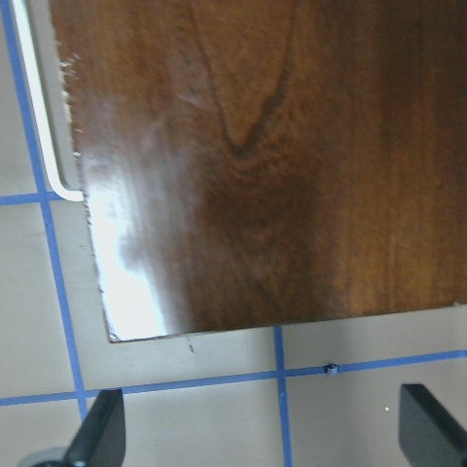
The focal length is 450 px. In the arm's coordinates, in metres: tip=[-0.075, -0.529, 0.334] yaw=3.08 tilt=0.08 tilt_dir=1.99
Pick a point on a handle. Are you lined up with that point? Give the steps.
Handle: pixel (24, 34)
Where the gripper would land: (235, 283)
Offset right in the image: about -0.198 m
Offset up in the image: about 0.205 m
Image right, in the arm's axes = (cos(yaw), sin(yaw)) = (cos(3.08), sin(3.08)) = (-0.998, 0.062)
Image up, in the arm's axes = (-sin(yaw), cos(yaw)) = (-0.062, -0.998)
Move = offset right * image right + offset up * image up = -0.198 * (-0.998, 0.062) + 0.205 * (-0.062, -0.998) = (0.185, -0.217) m
Goal = tip + move = (-0.075, -0.529) + (0.185, -0.217) = (0.110, -0.746) m
Distance to move = sqrt(0.185^2 + (-0.217)^2) = 0.285 m
Lined up (within 0.02 m)? 0.285 >= 0.02, so no
